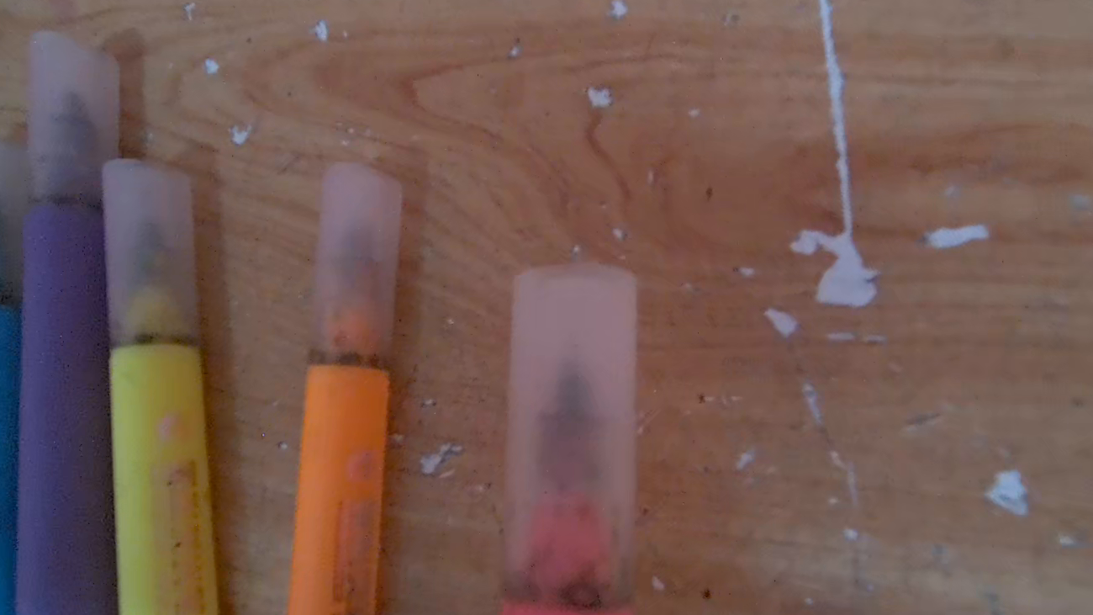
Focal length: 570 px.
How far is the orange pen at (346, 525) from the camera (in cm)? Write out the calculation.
Physical size ≈ 1.5 cm
Opposite edges: (295, 521), (383, 528)
Size in the image = √((383 - 295)² + (528 - 521)²) = 88 px
Distance = focal length × physical size / size in the image = 570 × 1.5 / 88 = 9.7 cm
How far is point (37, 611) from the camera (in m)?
0.105
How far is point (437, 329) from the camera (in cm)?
11.5
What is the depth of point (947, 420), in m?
0.100
